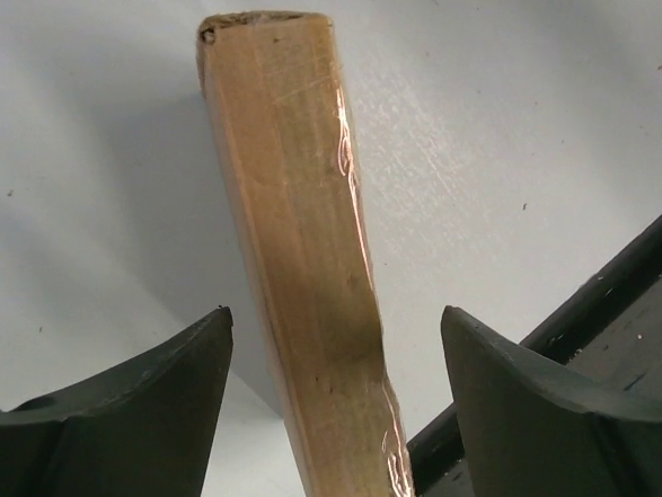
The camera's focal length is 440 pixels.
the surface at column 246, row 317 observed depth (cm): 25.2
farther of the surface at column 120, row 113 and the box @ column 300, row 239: surface at column 120, row 113
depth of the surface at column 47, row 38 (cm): 20.6
